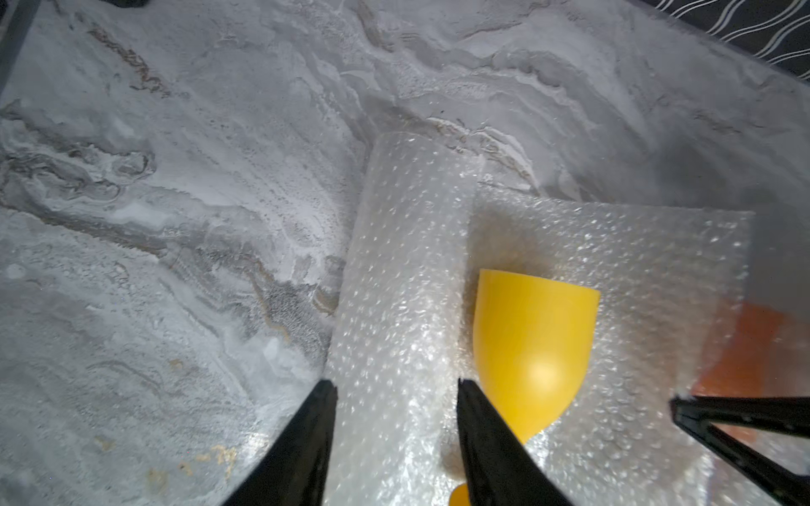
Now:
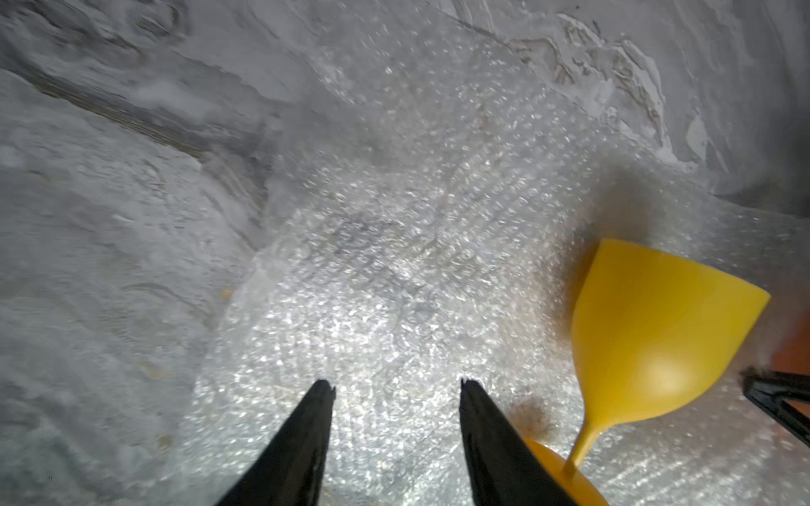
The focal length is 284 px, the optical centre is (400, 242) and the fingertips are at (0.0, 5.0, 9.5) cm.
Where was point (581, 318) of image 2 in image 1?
[477, 345]
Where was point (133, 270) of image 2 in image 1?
[98, 351]
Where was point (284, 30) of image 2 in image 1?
[222, 158]
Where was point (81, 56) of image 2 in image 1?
[77, 195]
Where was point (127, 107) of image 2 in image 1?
[105, 225]
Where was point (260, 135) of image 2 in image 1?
[205, 232]
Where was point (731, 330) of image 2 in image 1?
[577, 330]
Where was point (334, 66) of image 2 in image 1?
[260, 176]
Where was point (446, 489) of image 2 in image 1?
out of view
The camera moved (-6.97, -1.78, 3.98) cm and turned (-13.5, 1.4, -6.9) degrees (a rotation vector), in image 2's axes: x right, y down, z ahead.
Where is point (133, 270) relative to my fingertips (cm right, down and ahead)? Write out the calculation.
Same point in image 1: (98, 351)
Lens distortion: small
Corrected for the turn = (98, 351) rotated by (13.5, -1.4, 6.9) degrees = (90, 246)
Shift in x = 90 − 133 = -43 px
Pixels from centre = 90 − 400 = -310 px
Depth = (focal length × move right − pixels from centre × move ahead) / shift = (284 × (-6.97) − (-310) × 3.98) / (-43) = (-1979.48 − (-1233.8)) / (-43) = -745.68 / (-43) = 17.3 cm
Right of the camera = (x − centre x) × depth / focal length = (133 − 400) × 17.3 / 284 = -16.3 cm
Down from the camera = (y − centre y) × depth / focal length = (270 − 242) × 17.3 / 284 = 1.7 cm
From the fingertips = (right, down, depth) − fingertips = (-16.3, 1.7, 17.3) − (0.0, 5.0, 9.5) = (-16.3, -3.3, 7.8) cm
If I closed now, would that point be between the fingertips? no
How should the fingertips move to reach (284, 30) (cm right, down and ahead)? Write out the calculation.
Same point in image 1: (222, 158)
Lens distortion: small
Corrected for the turn = (222, 158) rotated by (13.5, -1.4, 6.9) degrees = (208, 51)
Shift in x = 208 − 284 = -76 px
Pixels from centre = 208 − 400 = -192 px
Depth = (focal length × move right − pixels from centre × move ahead) / shift = (284 × (-6.97) − (-192) × 3.98) / (-76) = (-1979.48 − (-764.16)) / (-76) = -1215.32 / (-76) = 16.0 cm
Right of the camera ≈ -6.6 cm
Down from the camera ≈ -11.2 cm
From the fingertips = (right, down, depth) − fingertips = (-6.6, -11.2, 16.0) − (0.0, 5.0, 9.5) = (-6.6, -16.2, 6.5) cm
If I closed now, would that point be between the fingertips? no
